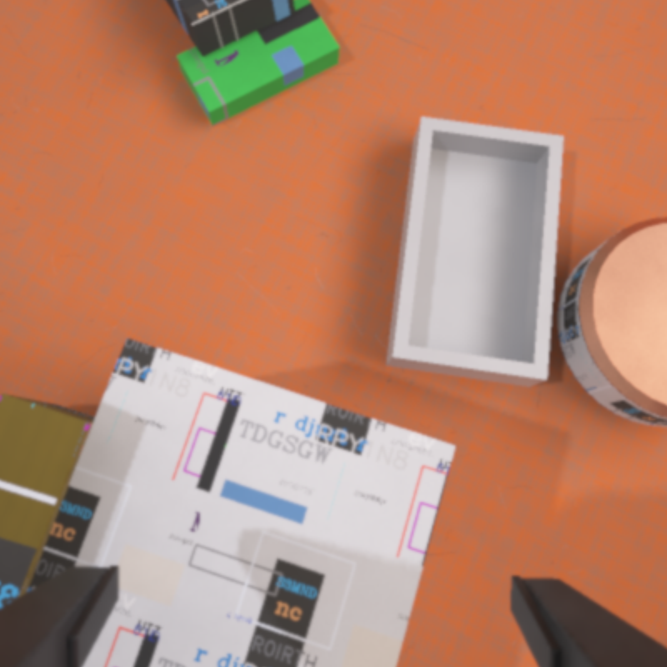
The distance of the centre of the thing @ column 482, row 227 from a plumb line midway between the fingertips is 13.9 centimeters.
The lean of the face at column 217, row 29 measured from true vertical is 13 deg.
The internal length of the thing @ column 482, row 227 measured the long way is 9.7 centimeters.
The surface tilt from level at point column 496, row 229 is 0 deg.
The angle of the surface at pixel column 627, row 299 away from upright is 90 deg.
